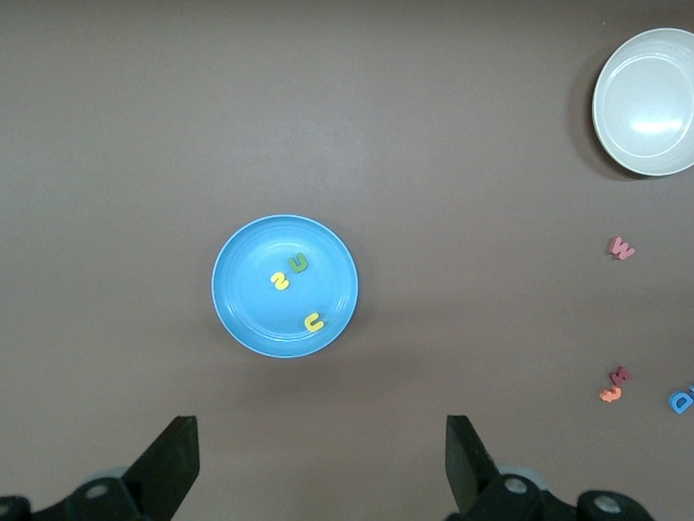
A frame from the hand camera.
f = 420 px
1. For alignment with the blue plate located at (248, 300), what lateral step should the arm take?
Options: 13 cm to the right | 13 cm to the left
13 cm to the left
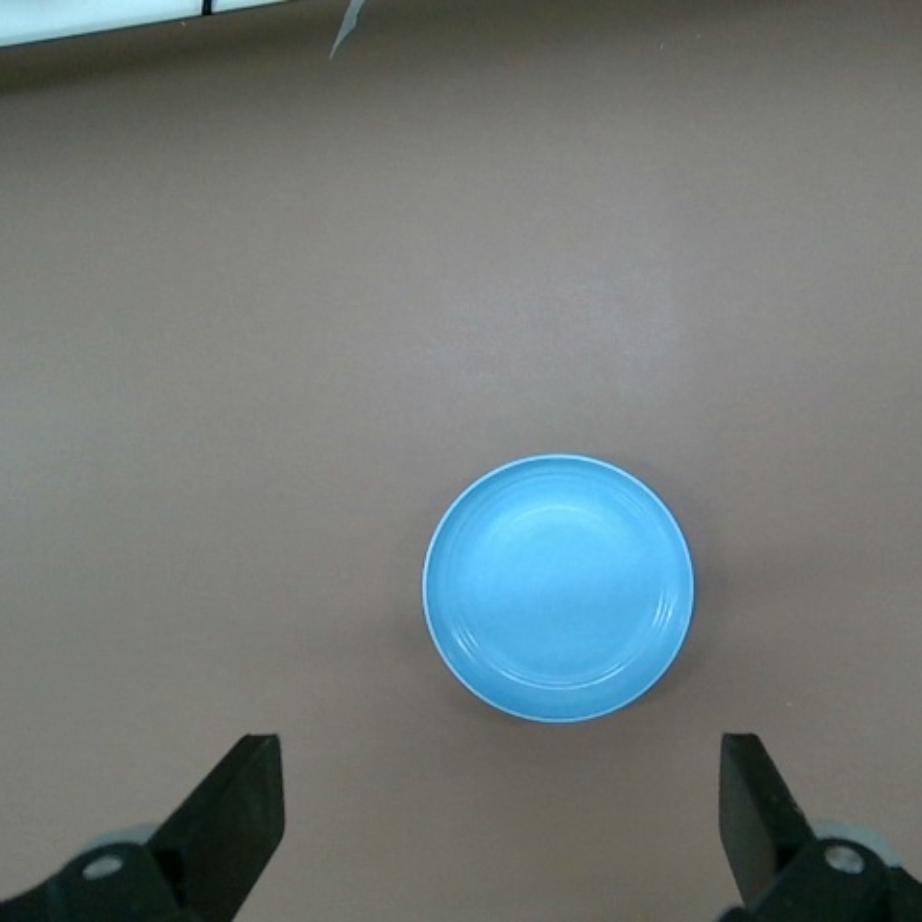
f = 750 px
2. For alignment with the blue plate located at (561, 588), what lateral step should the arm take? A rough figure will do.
2 cm to the right
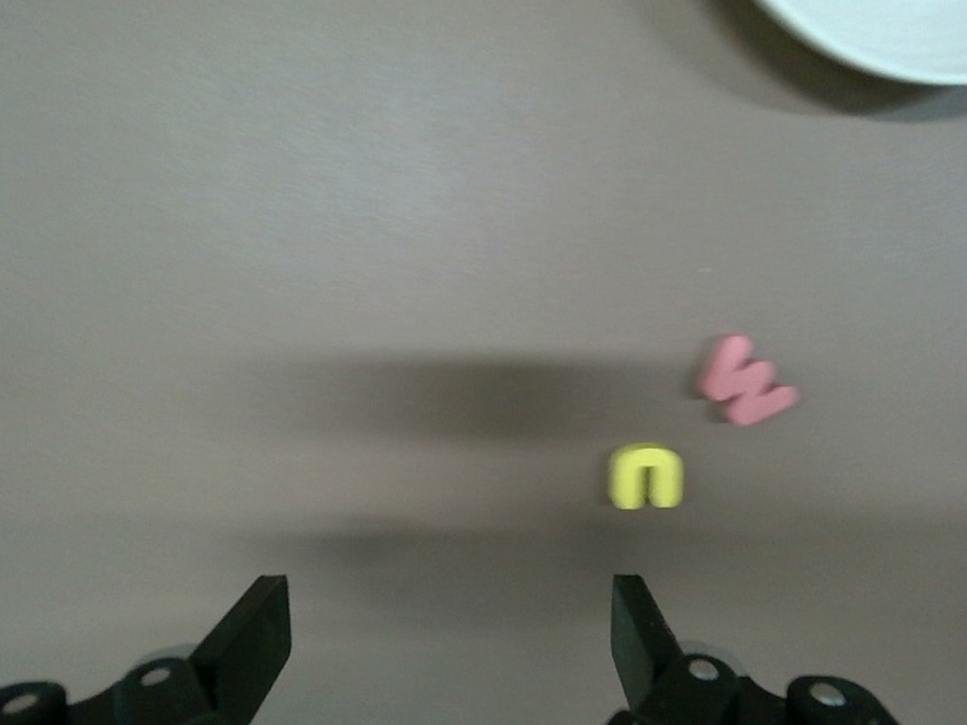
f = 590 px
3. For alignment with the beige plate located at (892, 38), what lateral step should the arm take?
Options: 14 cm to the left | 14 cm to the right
14 cm to the right
